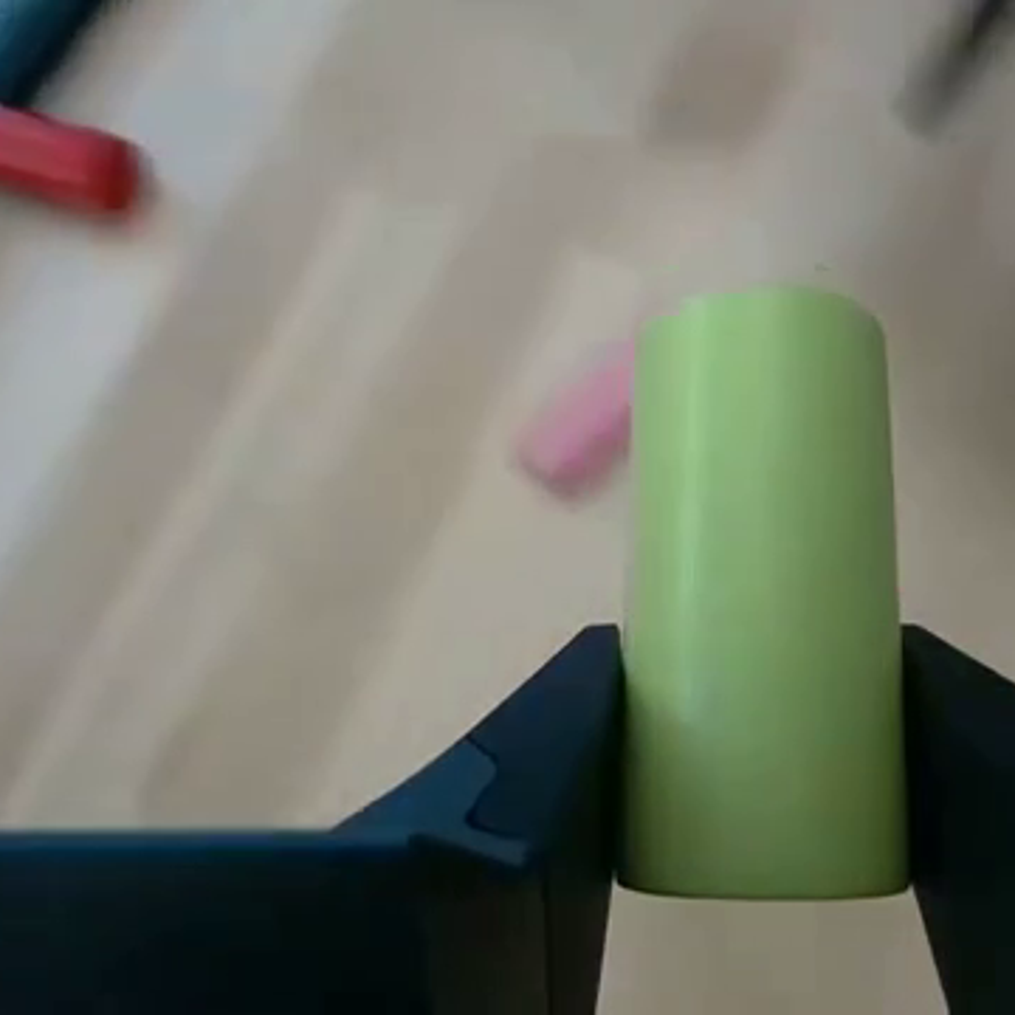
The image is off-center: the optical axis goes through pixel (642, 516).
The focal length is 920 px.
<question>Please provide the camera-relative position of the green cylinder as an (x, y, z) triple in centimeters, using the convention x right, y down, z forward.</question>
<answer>(1.1, 1.2, 8.1)</answer>
